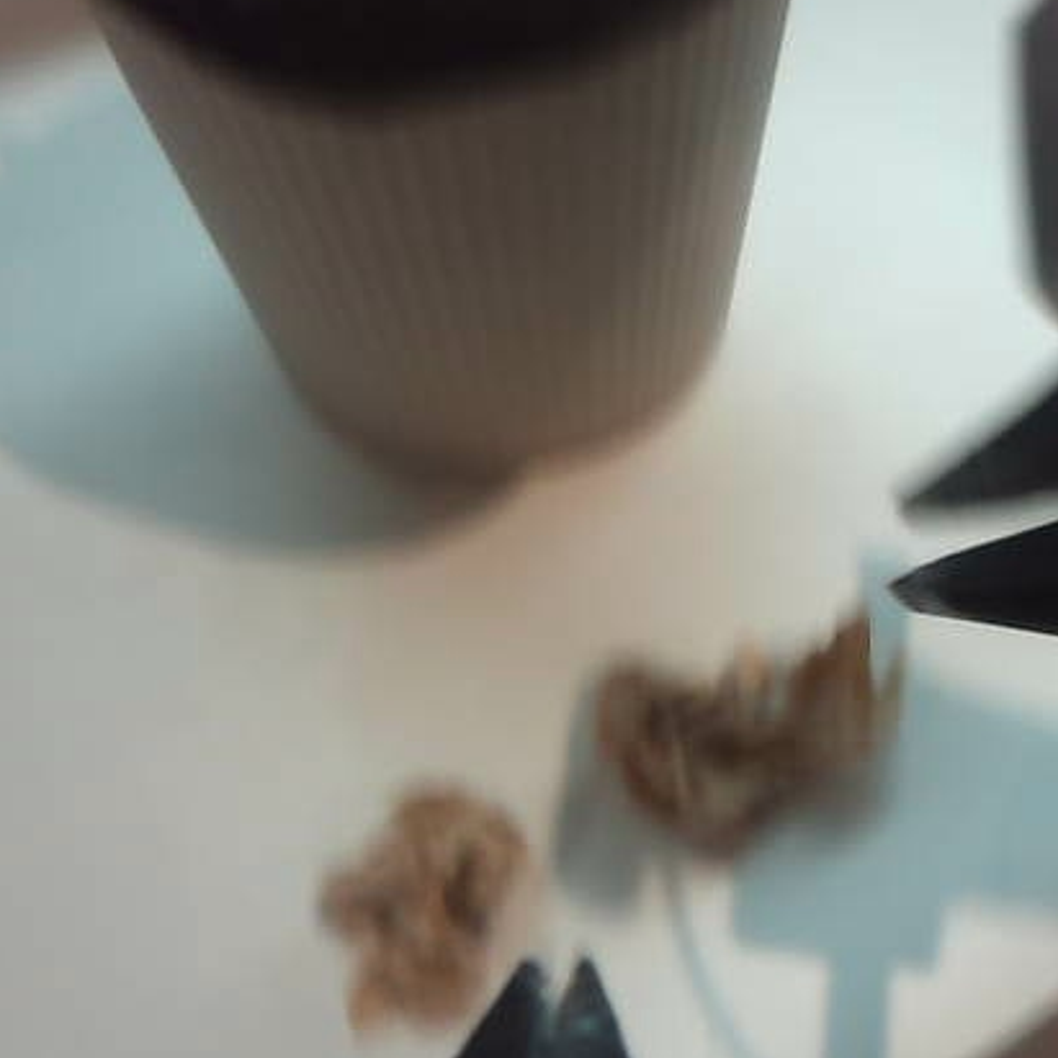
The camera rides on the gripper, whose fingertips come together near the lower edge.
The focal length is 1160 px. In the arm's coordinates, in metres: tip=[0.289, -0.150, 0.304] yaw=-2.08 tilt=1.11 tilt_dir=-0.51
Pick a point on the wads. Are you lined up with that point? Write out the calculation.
Wads: pixel (426, 891)
Spot straight below the gripper: below the picture
Gap right in the picture ≈ -0.060 m
Gap up in the picture ≈ 0.082 m
Picture right, in the arm's axes = (cos(yaw), sin(yaw)) = (cos(-2.08), sin(-2.08)) = (-0.487, -0.873)
Picture up, in the arm's axes = (-sin(yaw), cos(yaw)) = (0.873, -0.487)
Move = gap right × picture right + gap up × picture up = -0.060 × (-0.487, -0.873) + 0.082 × (0.873, -0.487) = (0.101, 0.012) m
Target = tip + move = (0.289, -0.150) + (0.101, 0.012) = (0.390, -0.138) m
Distance to move = √(0.101² + 0.012²) = 0.102 m
Lined up (within 0.02 m)? 0.102 ≥ 0.02, so no
